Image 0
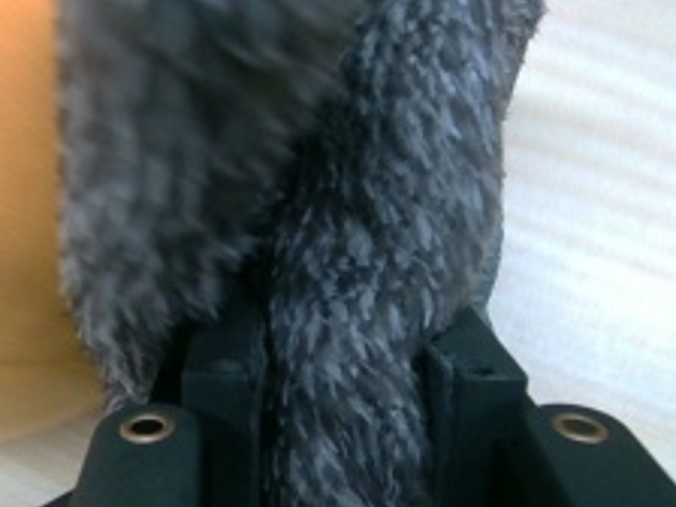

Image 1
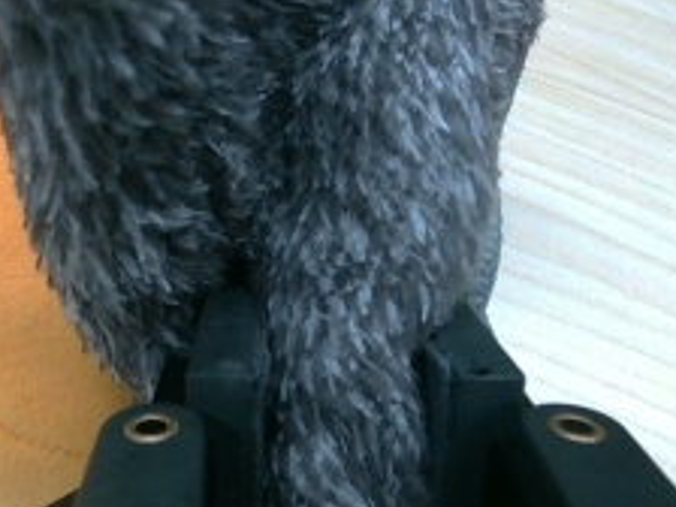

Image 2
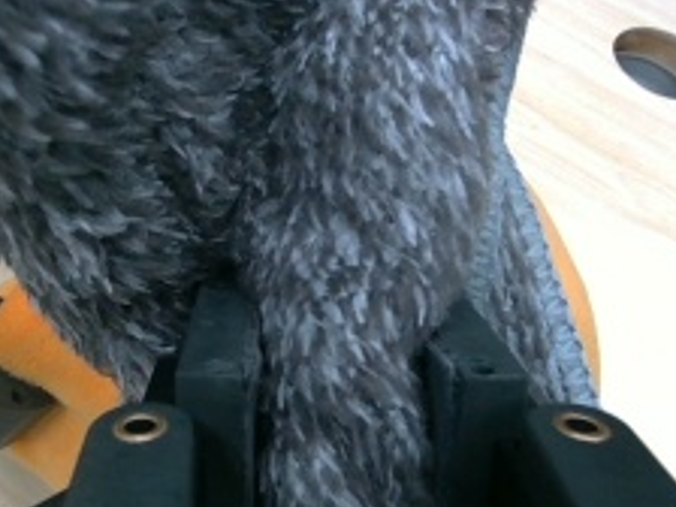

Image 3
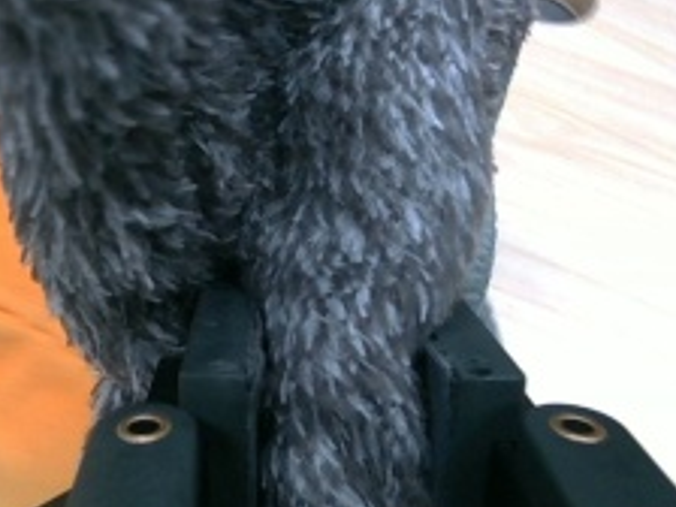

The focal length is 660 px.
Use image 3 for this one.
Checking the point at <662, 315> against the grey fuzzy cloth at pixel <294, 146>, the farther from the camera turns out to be the point at <662, 315>.
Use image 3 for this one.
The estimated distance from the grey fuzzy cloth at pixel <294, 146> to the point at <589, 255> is 7.5 inches.
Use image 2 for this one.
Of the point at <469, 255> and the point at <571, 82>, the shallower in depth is the point at <469, 255>.
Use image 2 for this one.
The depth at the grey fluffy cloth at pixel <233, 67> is 3.3 inches.
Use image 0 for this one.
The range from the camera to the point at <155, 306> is 3.3 inches.
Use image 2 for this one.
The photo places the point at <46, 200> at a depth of 3.0 inches.
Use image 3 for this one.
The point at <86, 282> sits 3.2 inches from the camera.
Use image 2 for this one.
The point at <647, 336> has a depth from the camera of 9.8 inches.
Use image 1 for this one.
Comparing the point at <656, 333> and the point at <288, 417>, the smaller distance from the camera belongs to the point at <288, 417>.
